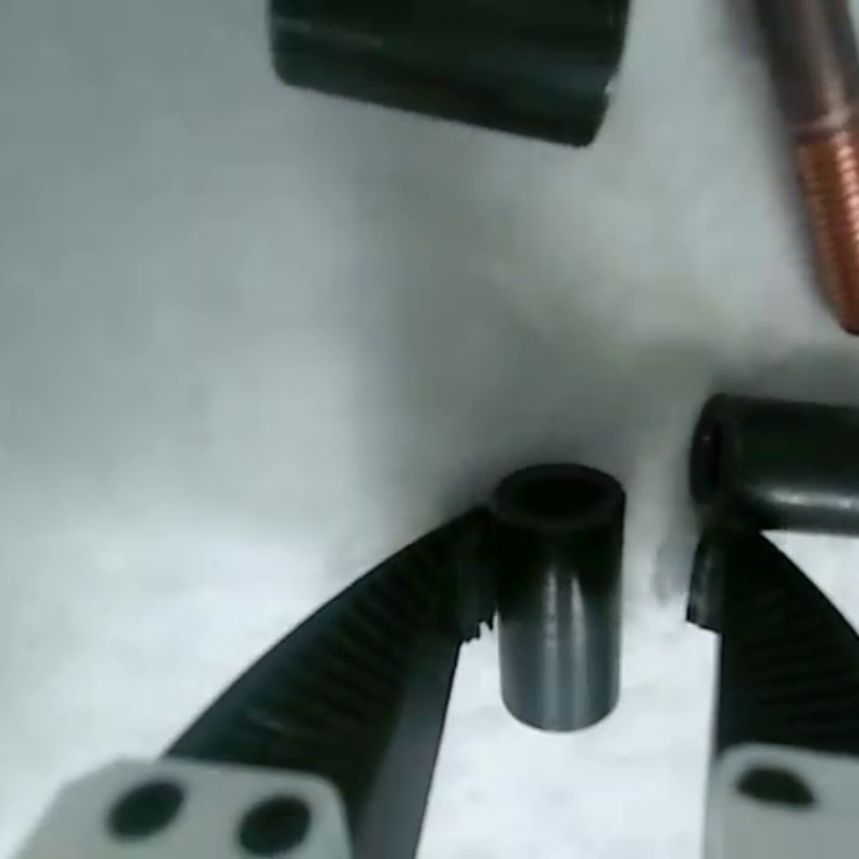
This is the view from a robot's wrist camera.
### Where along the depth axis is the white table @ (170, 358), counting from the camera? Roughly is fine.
97 millimeters

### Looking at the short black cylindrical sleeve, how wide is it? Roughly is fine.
16 millimeters

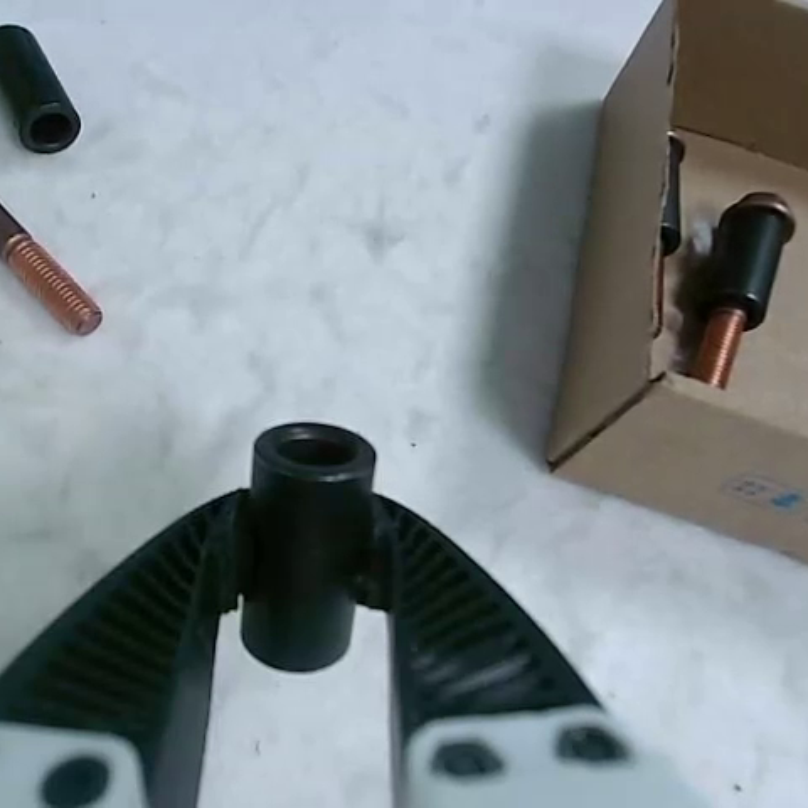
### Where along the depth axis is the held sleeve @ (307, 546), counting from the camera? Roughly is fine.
120 millimeters

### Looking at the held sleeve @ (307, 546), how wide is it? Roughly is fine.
25 millimeters

